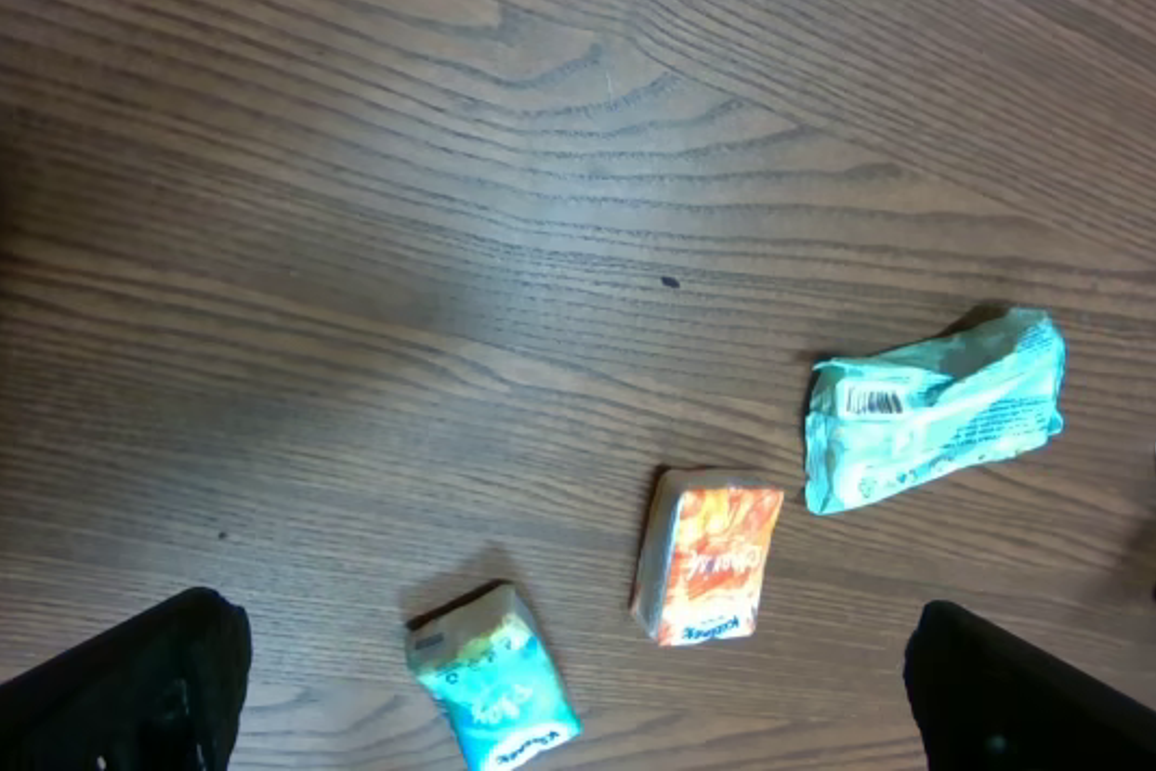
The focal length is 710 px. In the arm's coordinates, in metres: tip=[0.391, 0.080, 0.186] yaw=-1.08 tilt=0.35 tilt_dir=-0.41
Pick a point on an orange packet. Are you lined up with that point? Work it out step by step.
Orange packet: at (713, 514)
Going straight down, the gripper lands at: (434, 355)
Error right in the picture ≈ 0.110 m
Error up in the picture ≈ -0.069 m
Picture right, in the arm's axes = (cos(yaw), sin(yaw)) = (cos(-1.08), sin(-1.08)) = (0.471, -0.882)
Picture up, in the arm's axes = (-sin(yaw), cos(yaw)) = (0.882, 0.471)
Move = error right × picture right + error up × picture up = 0.110 × (0.471, -0.882) + (-0.069) × (0.882, 0.471) = (-0.009, -0.130) m
New position = tip + move = (0.391, 0.080) + (-0.009, -0.130) = (0.382, -0.050) m
Length of the move = √((-0.009)² + (-0.130)²) = 0.130 m
Lined up (within 0.02 m)? 0.130 ≥ 0.02, so no
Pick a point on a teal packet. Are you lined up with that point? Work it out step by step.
Teal packet: at (925, 410)
Going straight down, the gripper lands at: (434, 355)
Error right in the picture ≈ 0.209 m
Error up in the picture ≈ -0.029 m
Picture right, in the arm's axes = (cos(yaw), sin(yaw)) = (cos(-1.08), sin(-1.08)) = (0.471, -0.882)
Picture up, in the arm's axes = (-sin(yaw), cos(yaw)) = (0.882, 0.471)
Move = error right × picture right + error up × picture up = 0.209 × (0.471, -0.882) + (-0.029) × (0.882, 0.471) = (0.073, -0.198) m
New position = tip + move = (0.391, 0.080) + (0.073, -0.198) = (0.464, -0.118) m
Length of the move = √(0.073² + (-0.198)²) = 0.211 m
Lined up (within 0.02 m)? 0.211 ≥ 0.02, so no
